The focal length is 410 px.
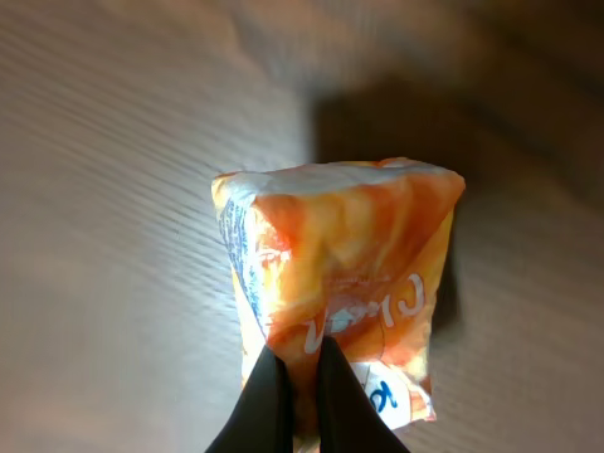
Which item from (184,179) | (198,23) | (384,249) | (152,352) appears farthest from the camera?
(152,352)

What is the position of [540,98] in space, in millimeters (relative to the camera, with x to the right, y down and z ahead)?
(59, -32, 101)

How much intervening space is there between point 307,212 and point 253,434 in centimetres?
4.1

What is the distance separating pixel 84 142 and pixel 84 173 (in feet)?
0.039

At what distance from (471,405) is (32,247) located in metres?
0.185

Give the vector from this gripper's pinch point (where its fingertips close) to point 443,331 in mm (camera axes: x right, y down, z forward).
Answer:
(48, -1, 37)

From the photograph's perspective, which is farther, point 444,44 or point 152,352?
point 152,352

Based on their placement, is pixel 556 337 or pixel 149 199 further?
pixel 149 199

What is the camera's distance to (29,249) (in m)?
0.175

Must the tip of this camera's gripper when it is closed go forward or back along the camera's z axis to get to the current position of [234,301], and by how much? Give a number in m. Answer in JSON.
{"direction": "forward", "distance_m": 0.057}

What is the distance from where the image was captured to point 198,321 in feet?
0.528

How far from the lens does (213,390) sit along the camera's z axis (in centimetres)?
17.2

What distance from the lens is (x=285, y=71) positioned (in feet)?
0.382

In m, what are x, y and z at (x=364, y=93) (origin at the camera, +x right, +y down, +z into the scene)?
(0.017, -0.037, 0.113)

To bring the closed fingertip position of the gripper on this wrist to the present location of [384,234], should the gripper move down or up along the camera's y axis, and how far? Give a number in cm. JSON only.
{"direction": "up", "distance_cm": 3.3}

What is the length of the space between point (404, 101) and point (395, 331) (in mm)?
61

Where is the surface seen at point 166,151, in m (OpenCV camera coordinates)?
(-0.046, -0.025, 0.137)

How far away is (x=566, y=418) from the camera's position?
5.12 inches

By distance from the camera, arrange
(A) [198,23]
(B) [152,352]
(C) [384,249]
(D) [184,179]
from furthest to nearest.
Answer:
(B) [152,352], (D) [184,179], (A) [198,23], (C) [384,249]

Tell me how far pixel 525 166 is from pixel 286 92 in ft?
0.224

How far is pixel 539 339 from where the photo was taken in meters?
0.123

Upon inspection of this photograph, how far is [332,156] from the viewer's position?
0.399ft

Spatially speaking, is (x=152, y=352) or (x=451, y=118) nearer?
(x=451, y=118)

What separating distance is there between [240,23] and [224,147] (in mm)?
37

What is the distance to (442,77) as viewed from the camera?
106 mm

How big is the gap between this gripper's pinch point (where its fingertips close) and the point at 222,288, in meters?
0.064

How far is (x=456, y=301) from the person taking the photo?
12.7 cm
